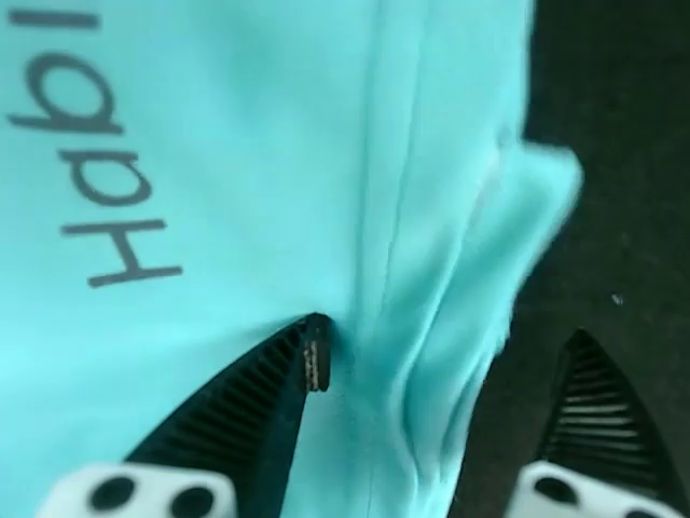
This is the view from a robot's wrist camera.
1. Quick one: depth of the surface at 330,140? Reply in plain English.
The camera sees the surface at 330,140 at a depth of 10.9 cm.
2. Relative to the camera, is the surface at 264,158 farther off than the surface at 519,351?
no
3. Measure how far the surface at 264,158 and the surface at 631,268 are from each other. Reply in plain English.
Measured point to point, the surface at 264,158 and the surface at 631,268 are 9.4 cm apart.
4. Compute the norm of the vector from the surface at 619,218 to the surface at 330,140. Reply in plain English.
Going straight from the surface at 619,218 to the surface at 330,140 covers 7.1 cm.
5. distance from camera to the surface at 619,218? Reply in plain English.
The distance between the lens and the surface at 619,218 is 11.7 cm.
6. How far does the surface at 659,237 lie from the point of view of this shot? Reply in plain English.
The picture puts the surface at 659,237 at a depth of 11.8 cm.
